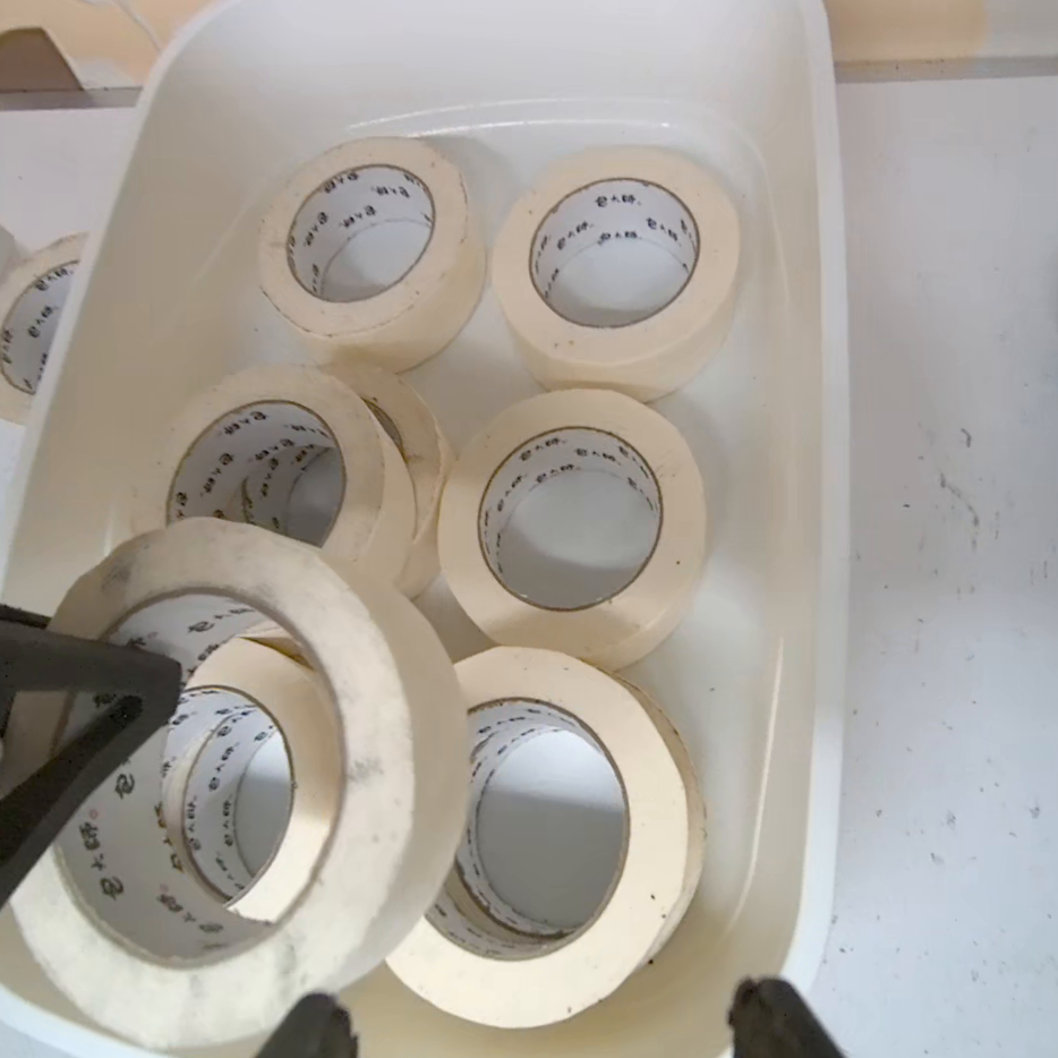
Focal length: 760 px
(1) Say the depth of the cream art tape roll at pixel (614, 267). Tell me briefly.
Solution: The cream art tape roll at pixel (614, 267) lies at roughly 15.9 inches from the camera.
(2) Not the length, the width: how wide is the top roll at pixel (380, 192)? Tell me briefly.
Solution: In reality, the top roll at pixel (380, 192) is 4.4 inches wide.
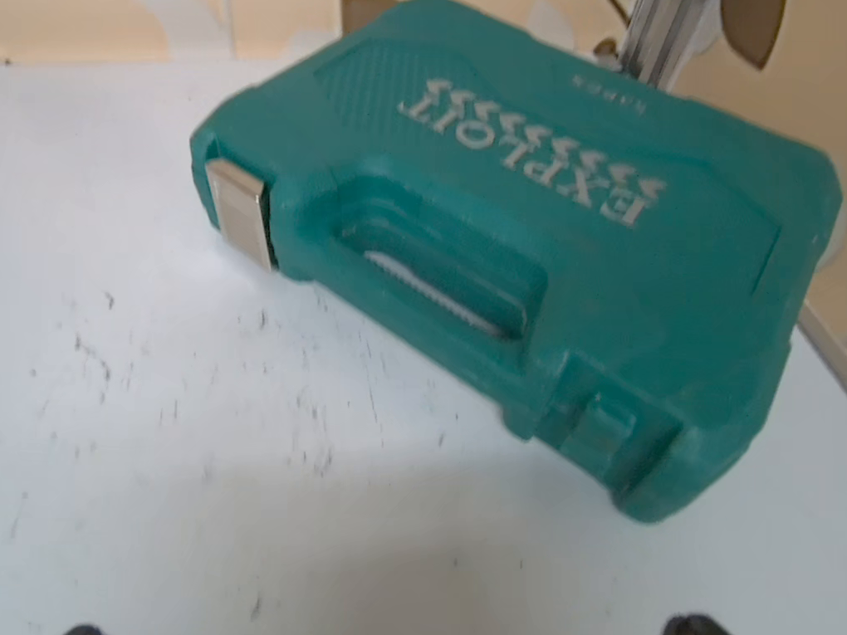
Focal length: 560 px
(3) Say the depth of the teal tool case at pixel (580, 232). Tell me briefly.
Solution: The teal tool case at pixel (580, 232) lies at roughly 8.5 inches from the camera.
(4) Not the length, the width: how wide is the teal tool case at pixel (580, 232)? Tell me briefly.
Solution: In reality, the teal tool case at pixel (580, 232) is 9.3 inches wide.
